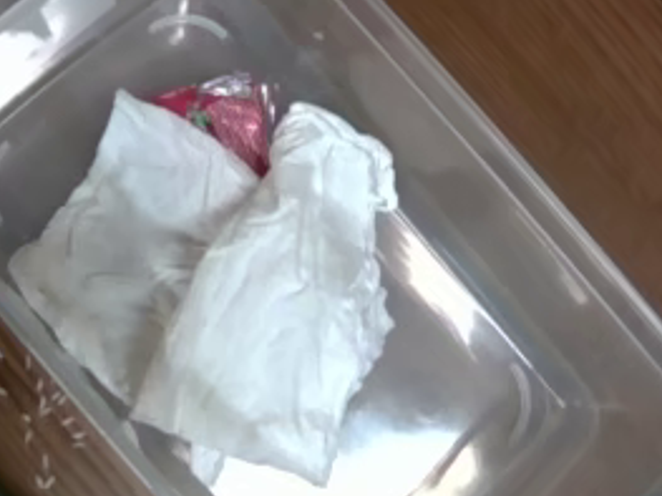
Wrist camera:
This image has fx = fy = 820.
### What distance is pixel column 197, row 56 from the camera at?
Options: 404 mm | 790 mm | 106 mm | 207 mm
404 mm

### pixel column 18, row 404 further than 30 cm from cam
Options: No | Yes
Yes

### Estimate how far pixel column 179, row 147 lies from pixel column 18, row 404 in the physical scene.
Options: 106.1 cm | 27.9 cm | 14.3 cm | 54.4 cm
14.3 cm

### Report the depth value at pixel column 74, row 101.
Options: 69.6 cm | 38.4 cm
38.4 cm

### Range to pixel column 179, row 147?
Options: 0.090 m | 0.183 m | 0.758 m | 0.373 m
0.373 m

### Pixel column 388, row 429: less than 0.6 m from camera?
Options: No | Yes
Yes

